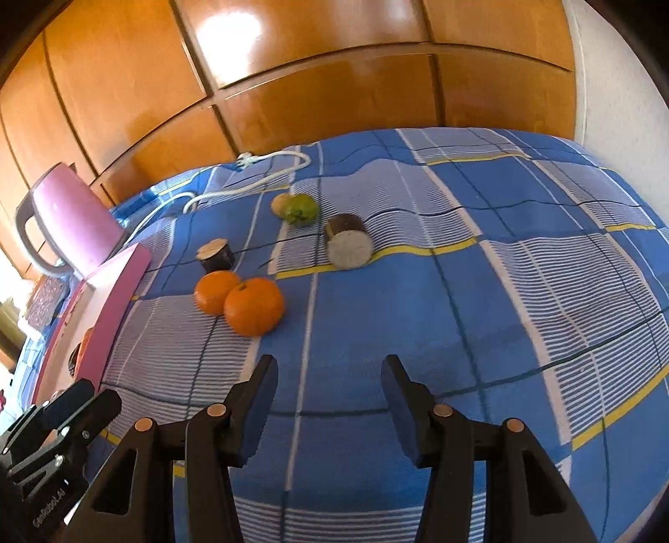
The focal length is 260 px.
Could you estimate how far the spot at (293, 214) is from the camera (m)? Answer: 0.23
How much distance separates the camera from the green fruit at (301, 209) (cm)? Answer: 22
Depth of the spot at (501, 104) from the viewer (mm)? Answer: 307
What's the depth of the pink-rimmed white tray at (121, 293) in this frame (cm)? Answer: 22
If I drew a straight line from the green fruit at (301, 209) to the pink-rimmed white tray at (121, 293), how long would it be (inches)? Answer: 9
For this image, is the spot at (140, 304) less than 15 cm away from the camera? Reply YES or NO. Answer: NO
